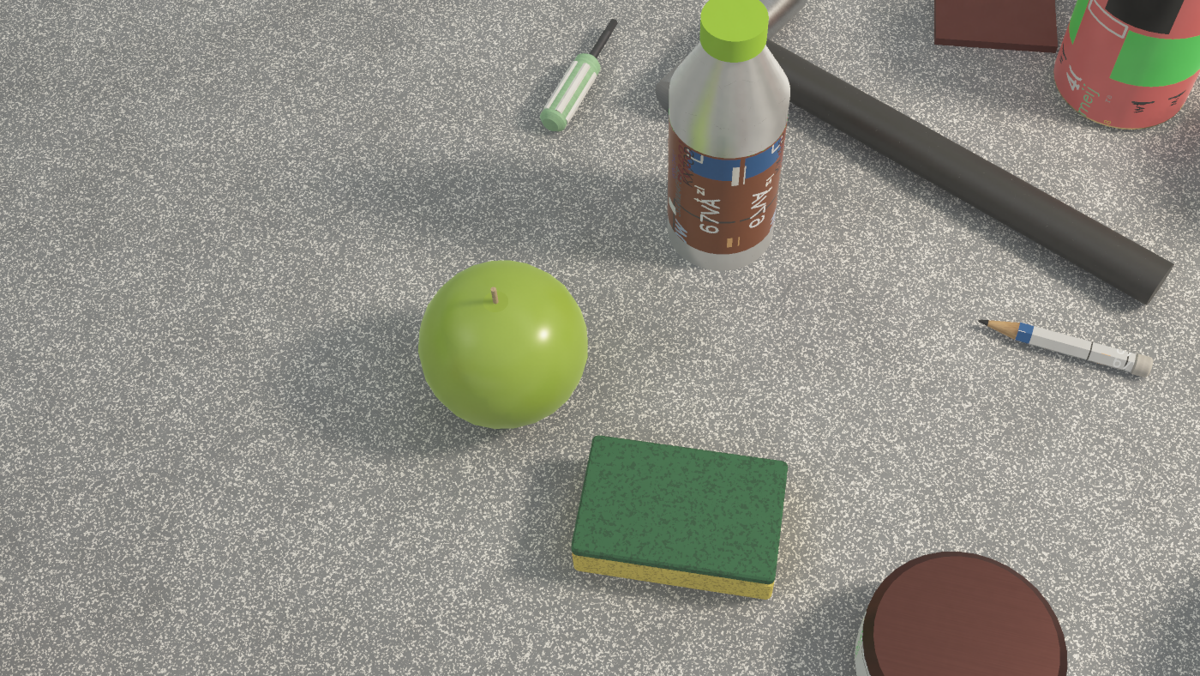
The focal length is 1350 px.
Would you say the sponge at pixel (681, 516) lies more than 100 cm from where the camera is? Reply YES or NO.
NO

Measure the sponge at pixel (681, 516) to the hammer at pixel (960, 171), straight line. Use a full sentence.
The straight-line distance between the sponge at pixel (681, 516) and the hammer at pixel (960, 171) is 25.0 cm.

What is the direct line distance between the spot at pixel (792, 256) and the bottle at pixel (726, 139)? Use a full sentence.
From the spot at pixel (792, 256) to the bottle at pixel (726, 139) it is 11.4 cm.

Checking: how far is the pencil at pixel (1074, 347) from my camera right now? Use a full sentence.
The photo places the pencil at pixel (1074, 347) at a depth of 66.9 cm.

